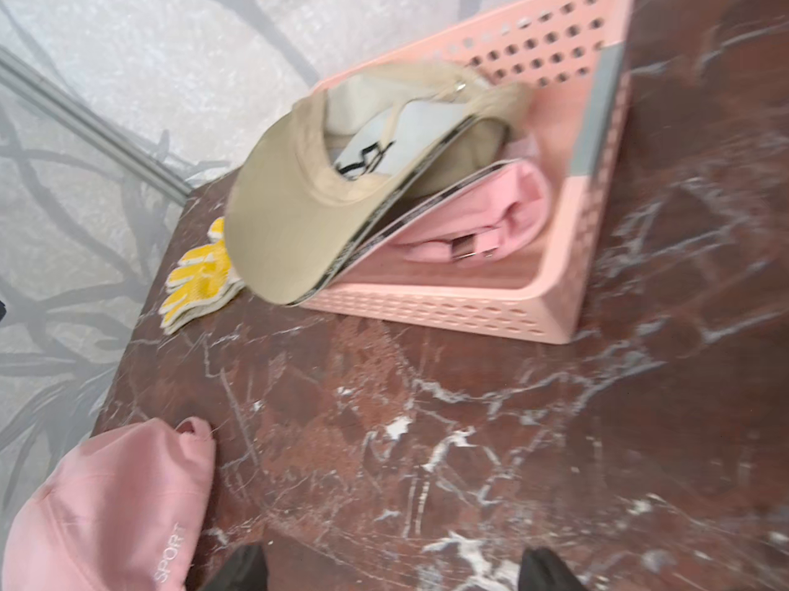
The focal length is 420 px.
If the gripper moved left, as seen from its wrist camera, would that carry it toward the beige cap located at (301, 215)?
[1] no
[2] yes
[2] yes
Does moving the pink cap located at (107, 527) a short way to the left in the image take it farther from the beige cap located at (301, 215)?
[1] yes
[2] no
[1] yes
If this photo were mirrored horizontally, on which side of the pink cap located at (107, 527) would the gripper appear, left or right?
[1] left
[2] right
[1] left
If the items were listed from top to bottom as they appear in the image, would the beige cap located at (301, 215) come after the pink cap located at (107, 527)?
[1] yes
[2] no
[2] no
